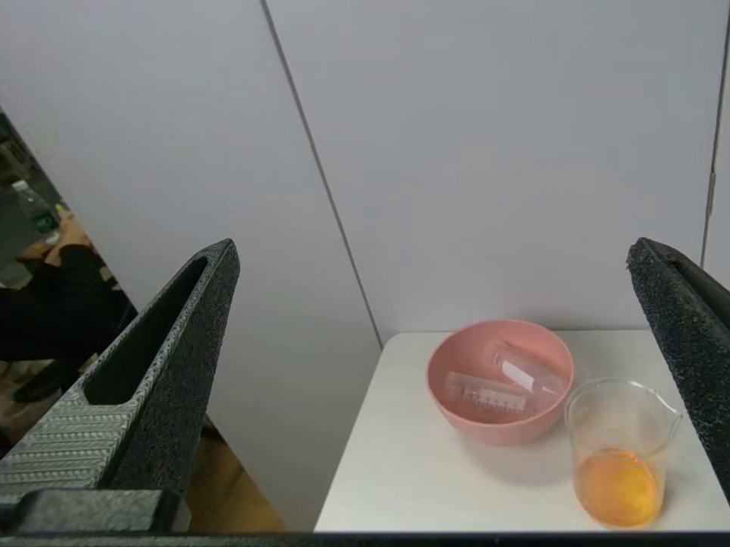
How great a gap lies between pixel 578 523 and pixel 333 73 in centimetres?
48.7

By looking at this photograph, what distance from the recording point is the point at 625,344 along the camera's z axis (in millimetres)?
568

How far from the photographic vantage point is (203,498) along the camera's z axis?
160.4 cm

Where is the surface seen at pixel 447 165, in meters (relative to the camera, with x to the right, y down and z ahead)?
(0.090, -0.117, 0.527)

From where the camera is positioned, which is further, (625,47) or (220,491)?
(220,491)

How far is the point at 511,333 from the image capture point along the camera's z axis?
0.55 m

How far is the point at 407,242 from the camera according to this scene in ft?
1.98

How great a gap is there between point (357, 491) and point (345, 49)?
45.4cm

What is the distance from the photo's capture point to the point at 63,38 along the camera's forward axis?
557 mm

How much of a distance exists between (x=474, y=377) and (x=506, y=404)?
0.153 feet

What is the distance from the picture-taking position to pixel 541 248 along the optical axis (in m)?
0.56

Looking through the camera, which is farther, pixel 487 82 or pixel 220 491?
pixel 220 491

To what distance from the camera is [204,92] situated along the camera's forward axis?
1.806ft

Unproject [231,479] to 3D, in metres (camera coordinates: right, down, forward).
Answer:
(-0.428, 0.668, 1.615)

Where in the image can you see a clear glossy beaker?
[620, 448]

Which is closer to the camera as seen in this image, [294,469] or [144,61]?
[144,61]

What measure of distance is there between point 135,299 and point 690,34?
81.4 centimetres

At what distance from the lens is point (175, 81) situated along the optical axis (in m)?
0.55
